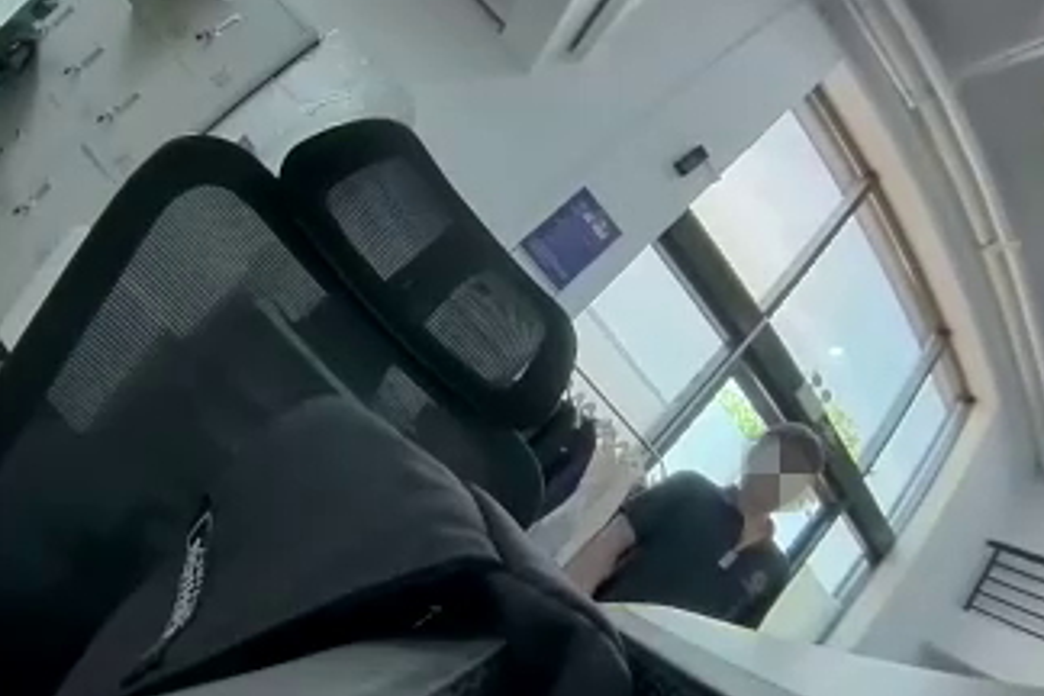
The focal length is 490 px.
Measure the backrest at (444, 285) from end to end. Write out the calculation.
True size ≈ 35.6 cm
Edges: (320, 136), (549, 410)
Size in the image = √((549 − 320)² + (410 − 136)²) = 357 px
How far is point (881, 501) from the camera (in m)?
3.69
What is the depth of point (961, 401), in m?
3.93
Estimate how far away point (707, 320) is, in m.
3.00
